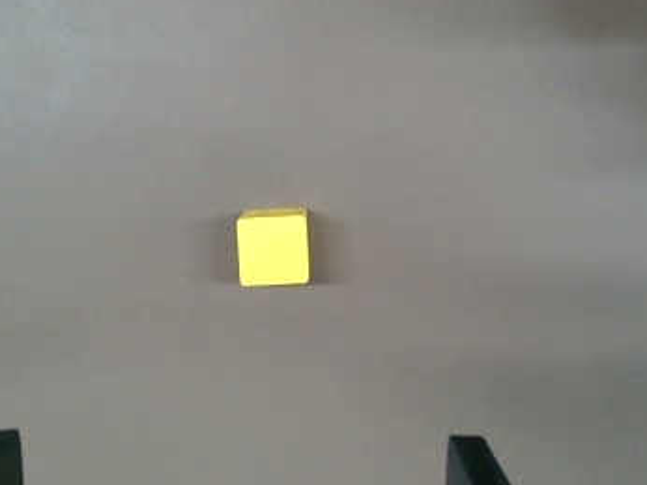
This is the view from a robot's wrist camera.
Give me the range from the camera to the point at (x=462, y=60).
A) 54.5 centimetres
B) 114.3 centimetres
A
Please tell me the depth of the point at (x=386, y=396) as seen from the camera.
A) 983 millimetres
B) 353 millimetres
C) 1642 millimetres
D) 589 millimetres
D
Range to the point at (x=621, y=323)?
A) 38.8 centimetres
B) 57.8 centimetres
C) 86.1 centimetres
B
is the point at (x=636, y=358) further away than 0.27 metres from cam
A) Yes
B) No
A
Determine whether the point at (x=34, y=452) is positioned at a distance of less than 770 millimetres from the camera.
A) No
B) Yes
B
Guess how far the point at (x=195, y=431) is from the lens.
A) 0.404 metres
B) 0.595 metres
B
